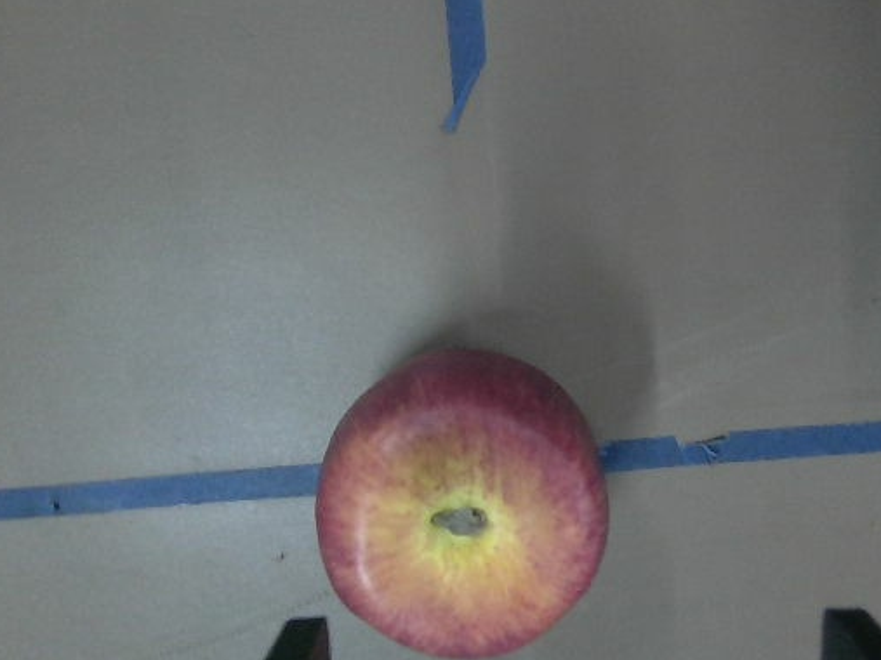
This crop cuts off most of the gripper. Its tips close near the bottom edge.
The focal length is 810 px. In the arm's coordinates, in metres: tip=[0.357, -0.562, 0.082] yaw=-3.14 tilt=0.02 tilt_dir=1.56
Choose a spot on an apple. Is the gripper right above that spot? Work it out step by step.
Apple: pixel (464, 504)
Going straight down, the gripper lands at: (562, 578)
Offset right in the image ≈ -0.022 m
Offset up in the image ≈ 0.018 m
Image right, in the arm's axes = (cos(yaw), sin(yaw)) = (cos(-3.14), sin(-3.14)) = (-1.000, -0.002)
Image up, in the arm's axes = (-sin(yaw), cos(yaw)) = (0.002, -1.000)
Move = offset right * image right + offset up * image up = -0.022 * (-1.000, -0.002) + 0.018 * (0.002, -1.000) = (0.022, -0.018) m
Goal = tip + move = (0.357, -0.562) + (0.022, -0.018) = (0.379, -0.580) m
Length of the move = sqrt(0.022^2 + (-0.018)^2) = 0.028 m
Lined up (within 0.02 m)? 0.028 >= 0.02, so no
